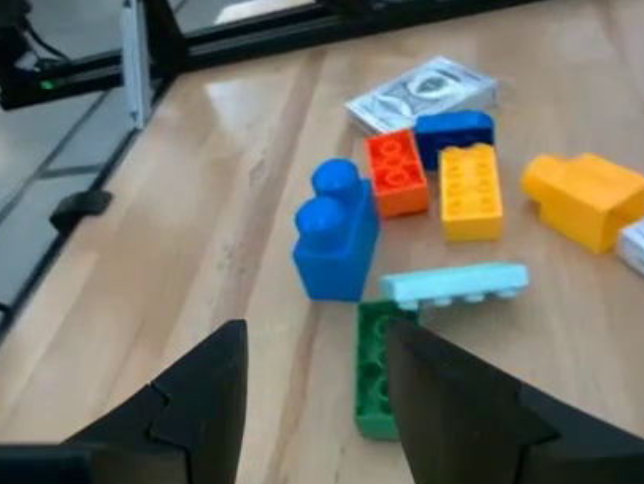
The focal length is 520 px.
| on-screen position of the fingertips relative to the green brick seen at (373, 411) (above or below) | Above. |
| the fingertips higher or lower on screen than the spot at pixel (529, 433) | Higher. |
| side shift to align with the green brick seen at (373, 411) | 3.7 cm right. |
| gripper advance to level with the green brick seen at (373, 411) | 9.0 cm. |
